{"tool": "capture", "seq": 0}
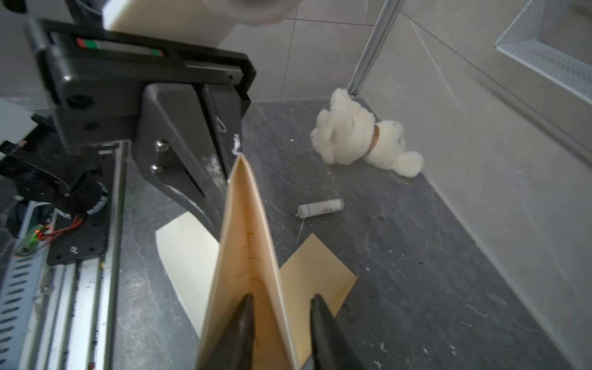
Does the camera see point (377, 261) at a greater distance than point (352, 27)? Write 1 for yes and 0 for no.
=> 0
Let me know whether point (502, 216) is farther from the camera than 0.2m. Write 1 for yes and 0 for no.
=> 1
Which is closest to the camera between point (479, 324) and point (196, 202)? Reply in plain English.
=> Checking point (479, 324) against point (196, 202), the one with less depth is point (196, 202).
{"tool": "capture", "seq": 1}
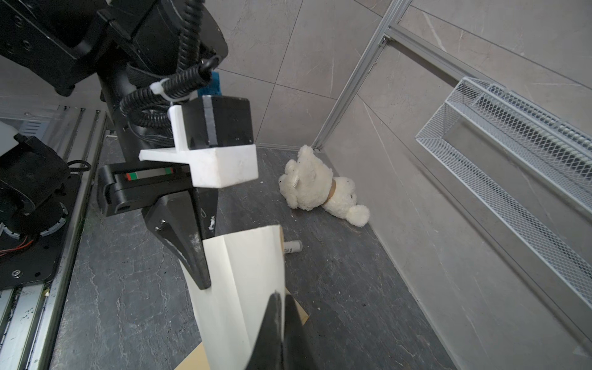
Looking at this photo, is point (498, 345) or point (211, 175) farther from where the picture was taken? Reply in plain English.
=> Measured from the camera, the farther of point (498, 345) and point (211, 175) is point (498, 345).
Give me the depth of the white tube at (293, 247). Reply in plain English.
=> The distance between the lens and the white tube at (293, 247) is 0.480m.
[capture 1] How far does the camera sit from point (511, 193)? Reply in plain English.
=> Point (511, 193) sits 0.421m from the camera.
